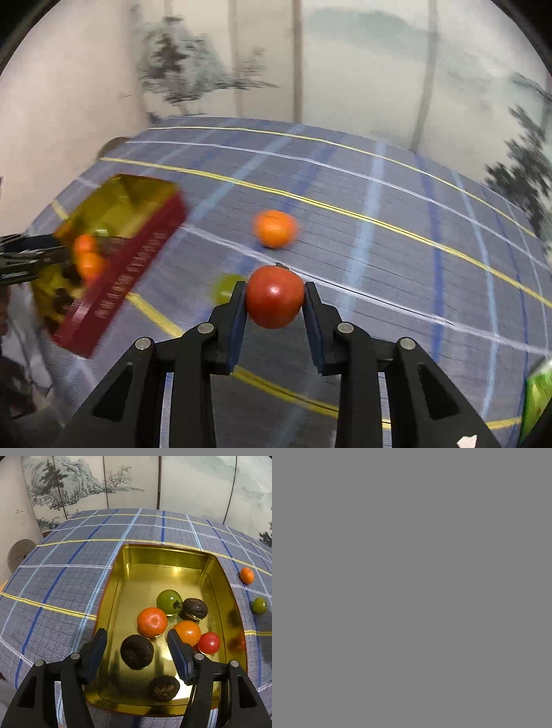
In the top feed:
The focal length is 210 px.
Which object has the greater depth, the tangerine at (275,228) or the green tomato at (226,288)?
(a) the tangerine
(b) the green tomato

a

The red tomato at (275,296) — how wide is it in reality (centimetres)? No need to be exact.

3 centimetres

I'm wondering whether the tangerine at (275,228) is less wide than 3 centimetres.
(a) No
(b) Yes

a

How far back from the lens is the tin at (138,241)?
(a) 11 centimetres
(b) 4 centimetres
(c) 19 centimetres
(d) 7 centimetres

c

